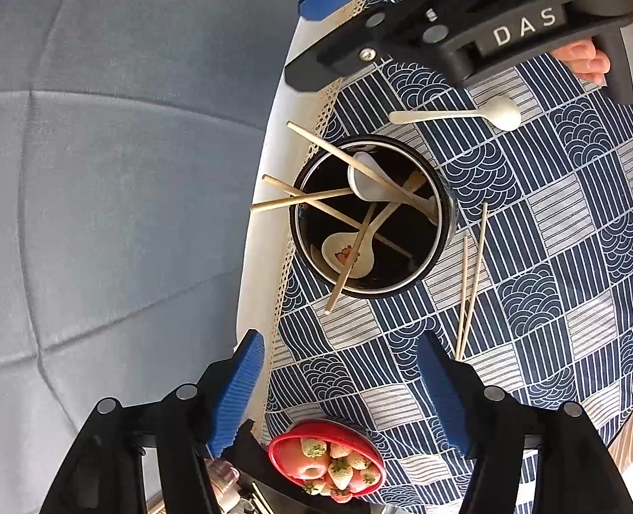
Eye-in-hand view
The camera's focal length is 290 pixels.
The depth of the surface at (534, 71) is 0.216 m.
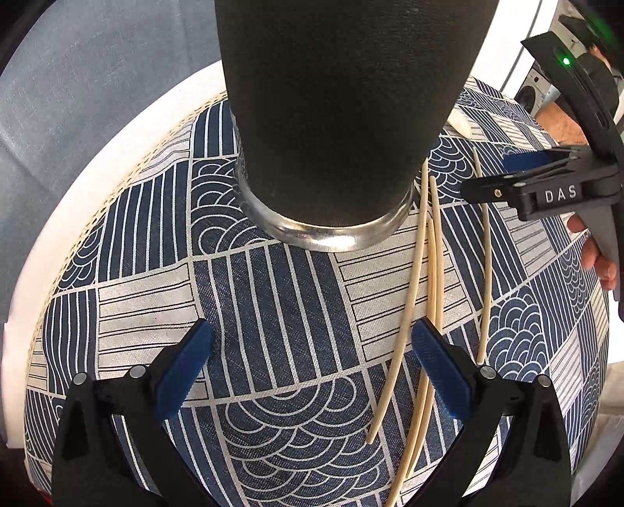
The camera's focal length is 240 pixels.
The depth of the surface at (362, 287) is 0.120 m.
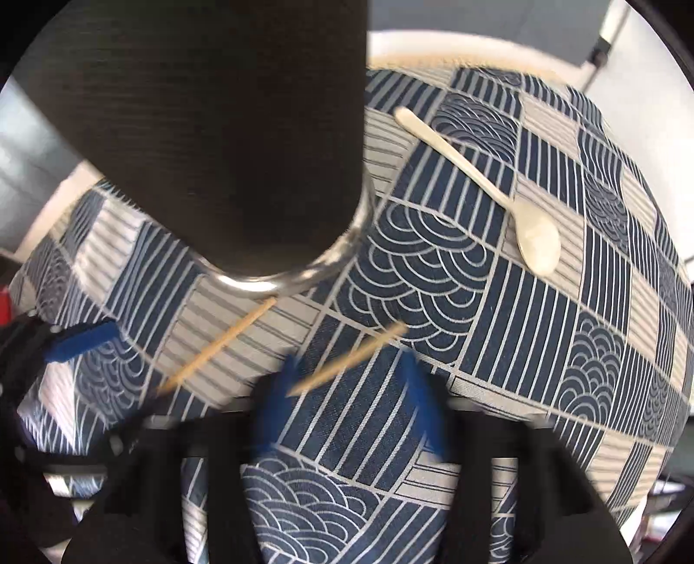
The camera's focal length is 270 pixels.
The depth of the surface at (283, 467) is 0.113 m.
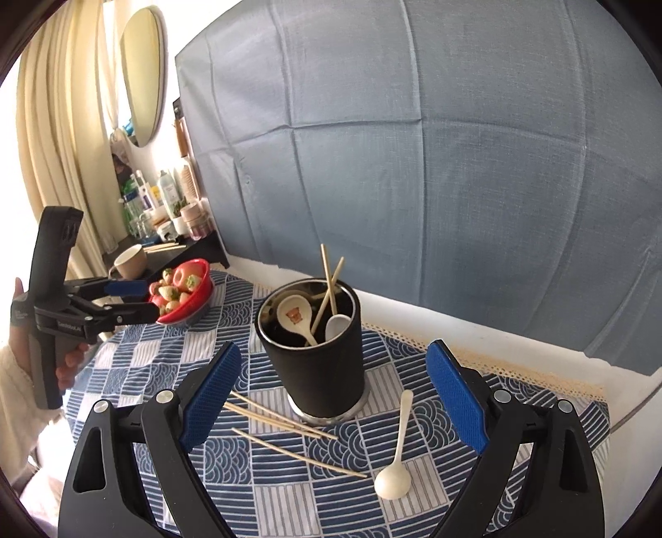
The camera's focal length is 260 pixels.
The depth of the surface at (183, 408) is 0.065 m.
